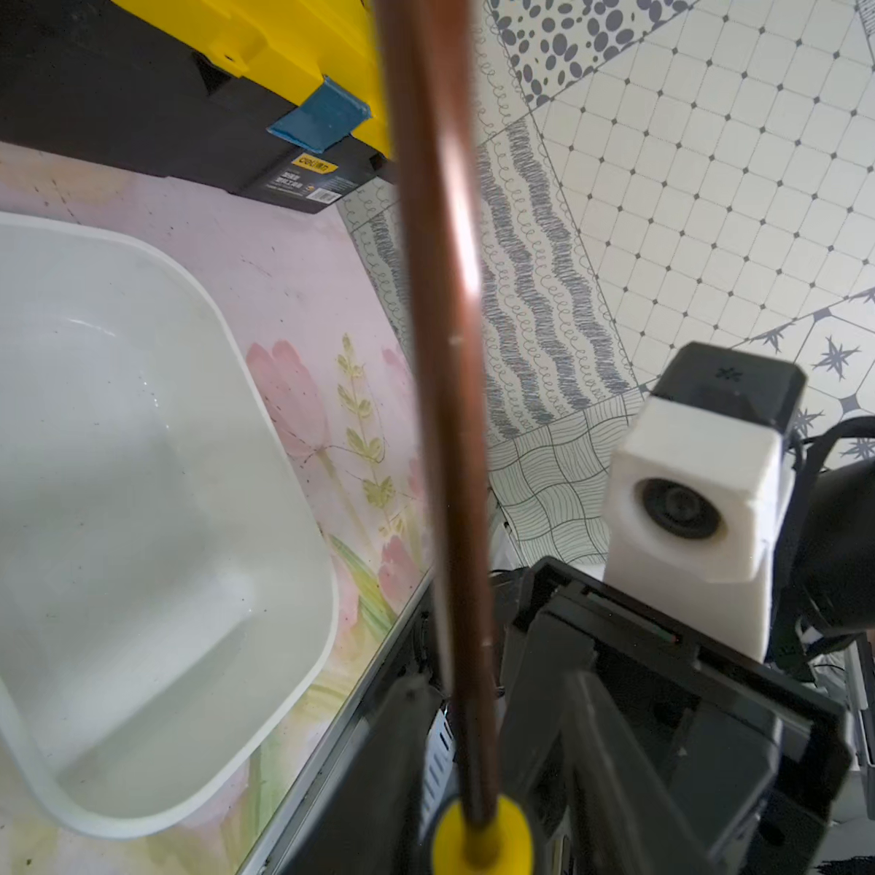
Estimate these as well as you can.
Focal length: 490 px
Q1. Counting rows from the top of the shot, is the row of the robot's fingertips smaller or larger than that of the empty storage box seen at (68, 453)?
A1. Larger.

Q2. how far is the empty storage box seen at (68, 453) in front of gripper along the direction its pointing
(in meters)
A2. Roughly 0.161 meters.

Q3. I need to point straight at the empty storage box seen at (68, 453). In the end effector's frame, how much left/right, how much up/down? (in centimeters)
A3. 22.4 centimeters to the left; 4.0 centimeters down.

